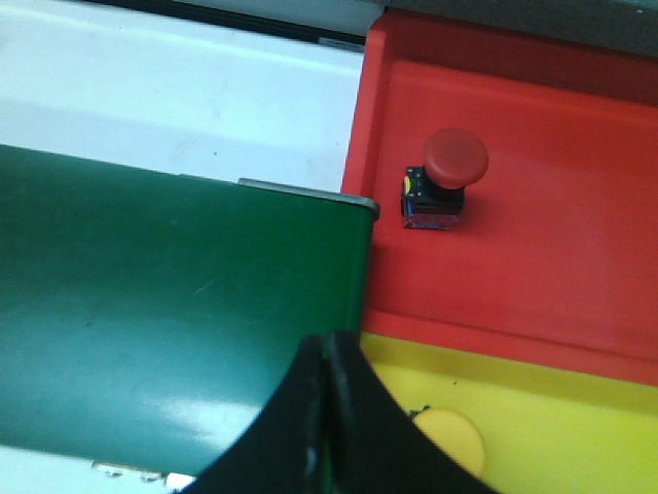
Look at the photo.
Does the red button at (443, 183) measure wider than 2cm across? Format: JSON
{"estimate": true}
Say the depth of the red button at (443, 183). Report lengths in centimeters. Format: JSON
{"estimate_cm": 29.0}
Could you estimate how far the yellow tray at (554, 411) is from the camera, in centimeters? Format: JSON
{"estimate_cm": 31.2}
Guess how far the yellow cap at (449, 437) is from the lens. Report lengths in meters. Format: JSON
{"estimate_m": 0.231}
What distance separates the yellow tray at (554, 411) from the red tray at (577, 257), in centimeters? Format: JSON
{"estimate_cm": 10.7}
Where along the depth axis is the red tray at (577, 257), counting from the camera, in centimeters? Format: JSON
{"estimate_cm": 35.5}
